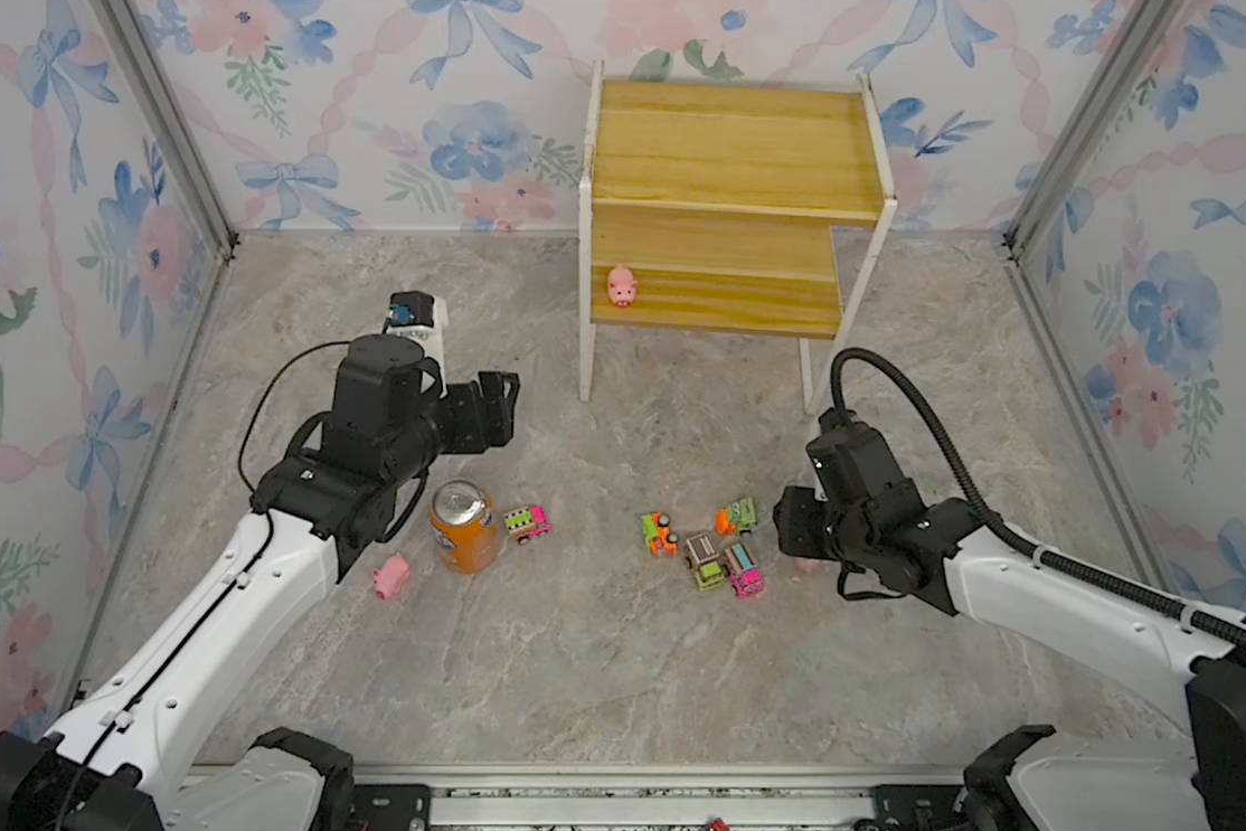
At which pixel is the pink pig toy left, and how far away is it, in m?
(395, 572), 0.891 m
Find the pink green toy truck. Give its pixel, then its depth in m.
(525, 522), 0.917 m
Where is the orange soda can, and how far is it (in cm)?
(462, 525), 83.5 cm
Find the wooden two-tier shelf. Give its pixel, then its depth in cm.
(760, 209), 79.7 cm
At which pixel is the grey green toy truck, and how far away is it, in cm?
(707, 562), 88.8 cm
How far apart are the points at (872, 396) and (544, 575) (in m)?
0.474
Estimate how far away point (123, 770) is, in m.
0.412
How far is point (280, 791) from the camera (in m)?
0.602
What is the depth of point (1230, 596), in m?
0.879
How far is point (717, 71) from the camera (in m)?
1.064
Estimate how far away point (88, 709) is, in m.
0.435
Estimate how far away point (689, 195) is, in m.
0.810
